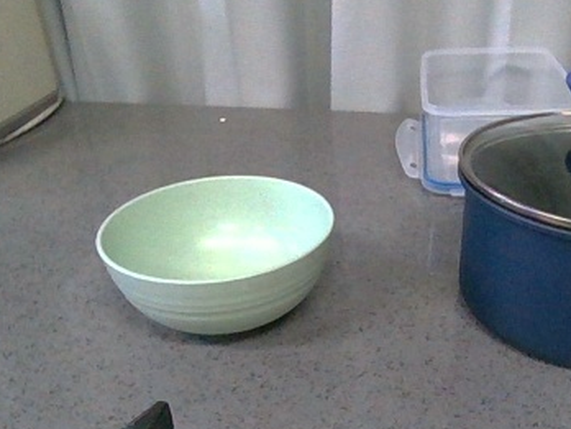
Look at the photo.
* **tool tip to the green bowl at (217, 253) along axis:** 0.307 m
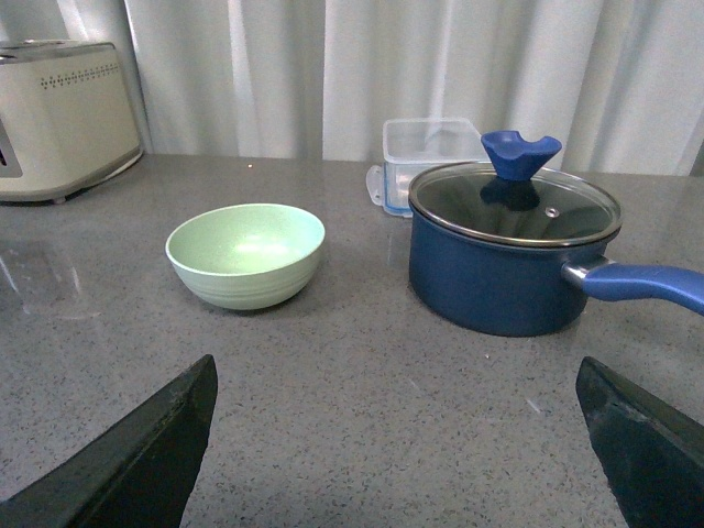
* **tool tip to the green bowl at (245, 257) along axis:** 0.305 m
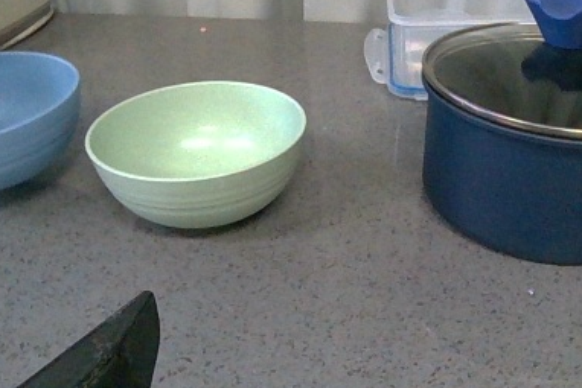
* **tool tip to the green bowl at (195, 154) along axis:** 0.307 m
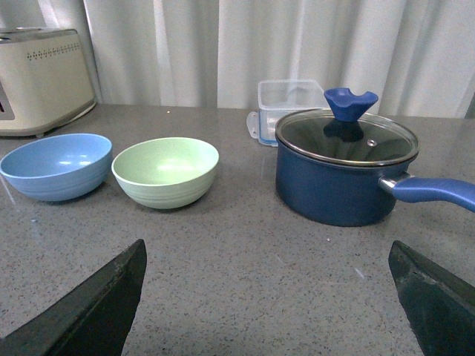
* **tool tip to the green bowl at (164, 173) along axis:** 0.305 m
